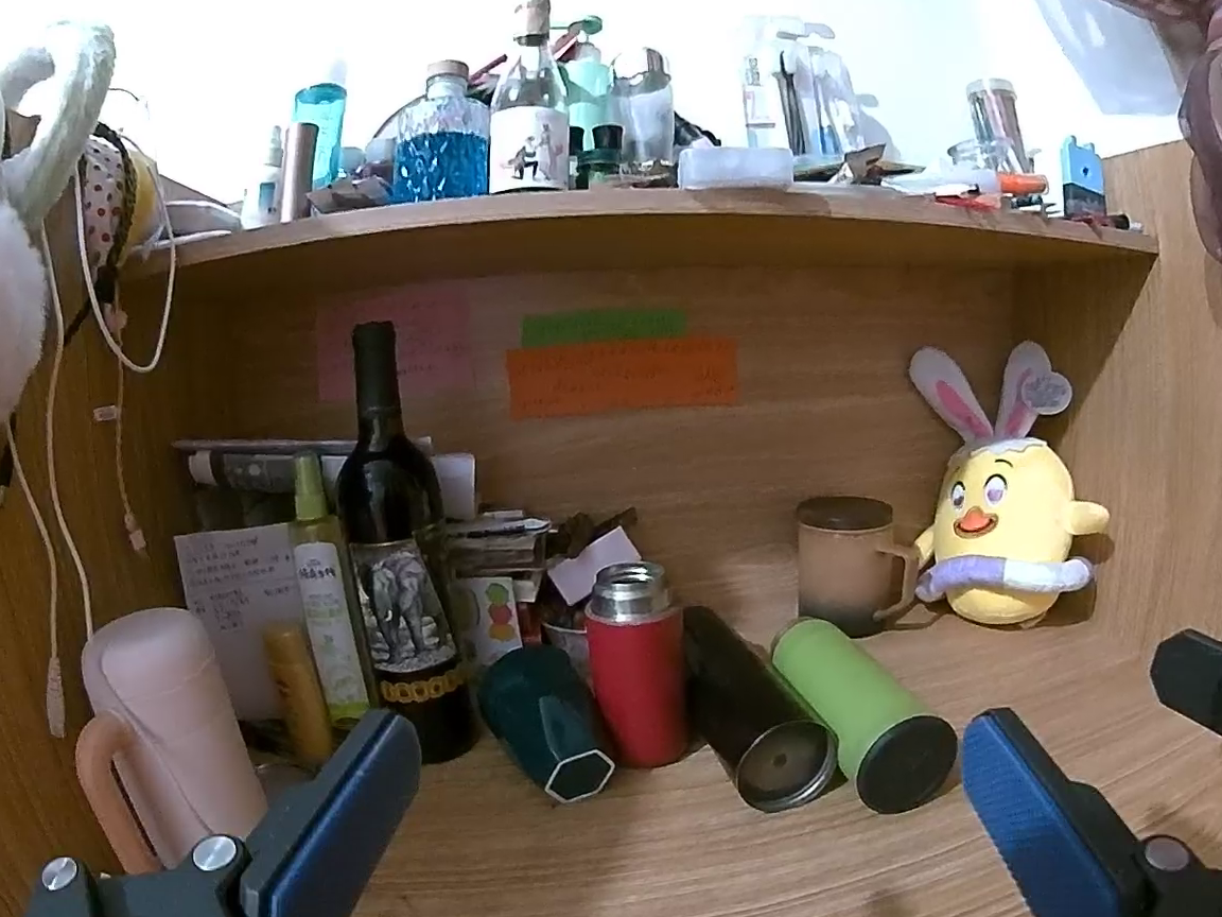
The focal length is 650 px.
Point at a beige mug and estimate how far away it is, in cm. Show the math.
Position in the image: (847, 566)
Opposite edges: (796, 568), (903, 564)
Size in the image = sqrt((903 - 796)^2 + (568 - 564)^2) = 107 px
Physical size ≈ 9.8 cm
Distance from the camera = focal length * physical size / size in the image = 650 * 9.8 / 107 = 59.5 cm
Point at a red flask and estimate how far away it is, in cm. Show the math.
Position in the image: (634, 667)
Opposite edges: (587, 667), (683, 661)
Size in the image = sqrt((683 - 587)^2 + (667 - 661)^2) = 96 px
Physical size ≈ 6.0 cm
Distance from the camera = focal length * physical size / size in the image = 650 * 6.0 / 96 = 40.6 cm
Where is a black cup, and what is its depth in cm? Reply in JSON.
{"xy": [756, 725], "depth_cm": 35.8}
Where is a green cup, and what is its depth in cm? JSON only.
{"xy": [857, 720], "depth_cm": 35.6}
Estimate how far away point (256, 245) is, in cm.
29.0
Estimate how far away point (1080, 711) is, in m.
0.420
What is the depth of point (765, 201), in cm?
34.6
